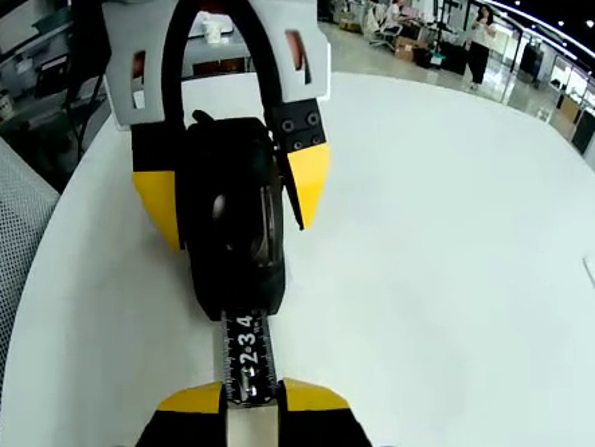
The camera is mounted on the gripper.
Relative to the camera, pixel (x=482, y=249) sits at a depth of eight inches.
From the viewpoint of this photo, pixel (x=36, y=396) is four inches away.
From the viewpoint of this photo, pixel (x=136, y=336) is five inches away.
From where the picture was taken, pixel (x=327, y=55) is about five inches away.
